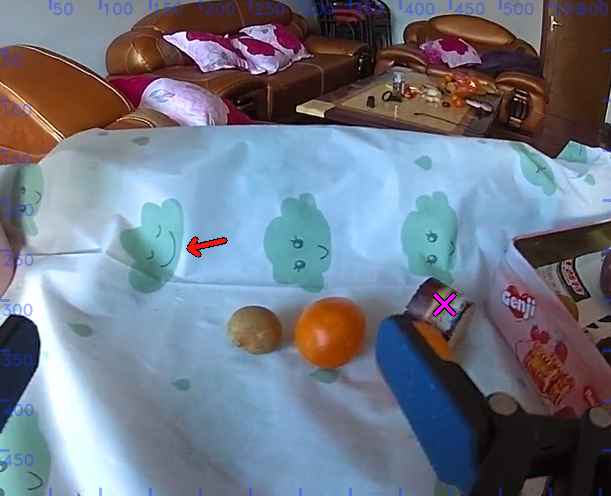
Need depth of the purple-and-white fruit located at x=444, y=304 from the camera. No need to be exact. 0.20 m
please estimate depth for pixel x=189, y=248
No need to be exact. 0.25 m
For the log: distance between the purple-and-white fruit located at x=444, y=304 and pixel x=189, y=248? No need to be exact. 0.16 m
